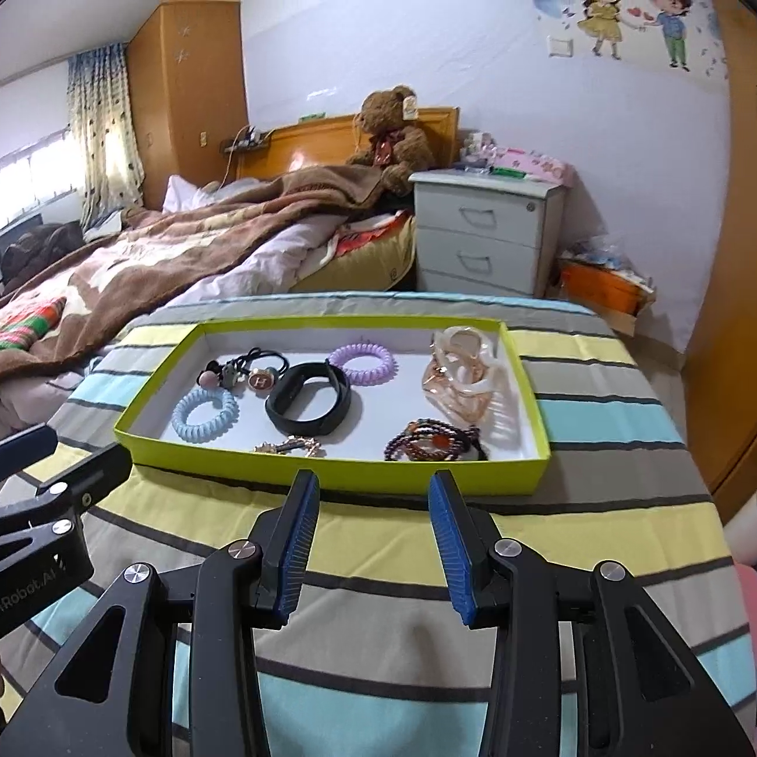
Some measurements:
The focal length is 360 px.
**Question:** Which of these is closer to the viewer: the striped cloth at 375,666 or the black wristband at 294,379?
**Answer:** striped cloth

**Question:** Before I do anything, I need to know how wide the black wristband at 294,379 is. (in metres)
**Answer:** 0.058

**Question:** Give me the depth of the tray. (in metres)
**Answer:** 0.222

